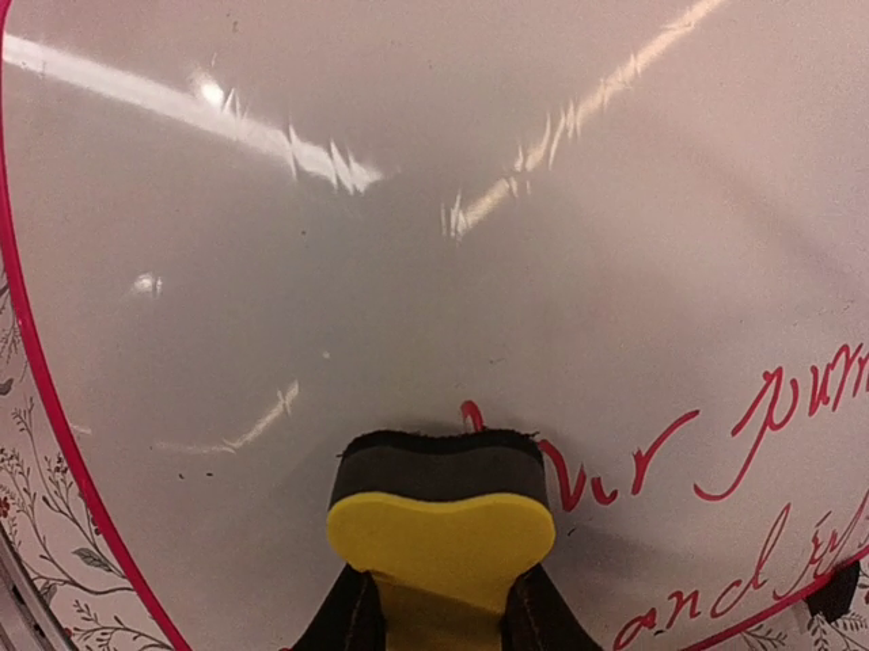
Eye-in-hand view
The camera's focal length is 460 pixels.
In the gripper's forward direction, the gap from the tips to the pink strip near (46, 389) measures 1.3 cm.
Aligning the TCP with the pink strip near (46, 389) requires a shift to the left.
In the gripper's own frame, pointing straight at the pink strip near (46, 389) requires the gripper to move up.
